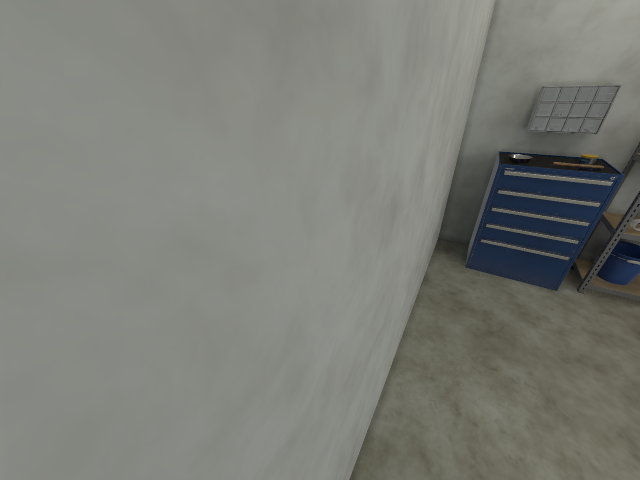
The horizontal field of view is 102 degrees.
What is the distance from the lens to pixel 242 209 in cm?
19.4

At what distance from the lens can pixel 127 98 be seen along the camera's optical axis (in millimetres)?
116

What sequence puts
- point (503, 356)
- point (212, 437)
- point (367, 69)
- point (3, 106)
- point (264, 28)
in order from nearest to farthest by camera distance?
point (3, 106)
point (264, 28)
point (212, 437)
point (367, 69)
point (503, 356)

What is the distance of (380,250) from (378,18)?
1.403 ft

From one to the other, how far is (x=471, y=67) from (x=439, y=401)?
6.261 ft

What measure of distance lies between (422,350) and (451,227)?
1.572 meters

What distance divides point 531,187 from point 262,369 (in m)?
2.350

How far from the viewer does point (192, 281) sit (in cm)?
17.0

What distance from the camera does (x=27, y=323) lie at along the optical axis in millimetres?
105

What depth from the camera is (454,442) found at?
125.7 cm

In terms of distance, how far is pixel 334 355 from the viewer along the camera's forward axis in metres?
0.493

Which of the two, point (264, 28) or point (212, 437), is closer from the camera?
point (264, 28)

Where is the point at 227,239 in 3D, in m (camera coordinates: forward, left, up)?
(0.188, 0.068, 0.000)

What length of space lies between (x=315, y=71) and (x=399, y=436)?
5.238 ft

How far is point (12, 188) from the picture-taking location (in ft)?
0.306

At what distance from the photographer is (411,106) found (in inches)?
21.49

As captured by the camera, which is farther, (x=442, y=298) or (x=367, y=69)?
(x=442, y=298)

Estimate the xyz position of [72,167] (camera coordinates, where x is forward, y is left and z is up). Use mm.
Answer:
(106, 102, 30)

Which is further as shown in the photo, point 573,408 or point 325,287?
point 573,408

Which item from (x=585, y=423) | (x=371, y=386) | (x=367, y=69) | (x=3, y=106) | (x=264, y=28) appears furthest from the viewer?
(x=585, y=423)

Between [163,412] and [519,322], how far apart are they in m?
2.343

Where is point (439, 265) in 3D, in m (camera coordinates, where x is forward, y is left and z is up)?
(2.468, -1.145, -0.244)

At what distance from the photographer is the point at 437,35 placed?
23.43 inches
